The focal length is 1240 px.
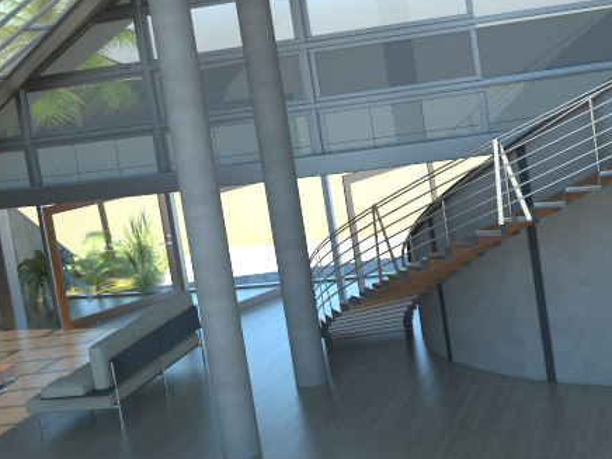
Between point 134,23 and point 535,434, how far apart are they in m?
9.93

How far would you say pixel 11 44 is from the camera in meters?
17.5

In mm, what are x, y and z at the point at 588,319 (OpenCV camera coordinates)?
(2893, 920, 12641)

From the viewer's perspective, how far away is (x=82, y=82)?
19362 millimetres

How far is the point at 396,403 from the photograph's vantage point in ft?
43.6

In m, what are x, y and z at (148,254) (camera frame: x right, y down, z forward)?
(-2.60, 0.41, 20.87)

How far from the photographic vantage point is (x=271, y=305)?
19.3m

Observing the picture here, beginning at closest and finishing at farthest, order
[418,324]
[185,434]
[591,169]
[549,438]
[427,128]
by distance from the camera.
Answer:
[549,438] < [591,169] < [185,434] < [418,324] < [427,128]

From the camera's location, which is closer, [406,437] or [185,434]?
[406,437]

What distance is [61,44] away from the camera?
63.1 feet

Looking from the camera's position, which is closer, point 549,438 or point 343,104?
point 549,438

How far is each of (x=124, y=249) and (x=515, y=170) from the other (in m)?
9.30

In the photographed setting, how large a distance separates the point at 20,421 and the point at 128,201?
20.3ft

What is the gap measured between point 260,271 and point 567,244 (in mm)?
7796

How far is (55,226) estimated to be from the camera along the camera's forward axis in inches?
776

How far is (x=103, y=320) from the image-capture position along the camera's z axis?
20211 millimetres

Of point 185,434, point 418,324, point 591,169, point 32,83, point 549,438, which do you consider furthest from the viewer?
point 32,83

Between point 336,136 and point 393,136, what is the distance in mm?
855

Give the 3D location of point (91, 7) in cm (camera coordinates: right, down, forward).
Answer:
(-308, -320, 1805)

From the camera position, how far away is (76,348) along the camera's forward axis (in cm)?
1848

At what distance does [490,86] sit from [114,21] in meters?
5.83

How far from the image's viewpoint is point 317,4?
17.7 metres

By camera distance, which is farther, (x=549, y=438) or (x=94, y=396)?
(x=94, y=396)
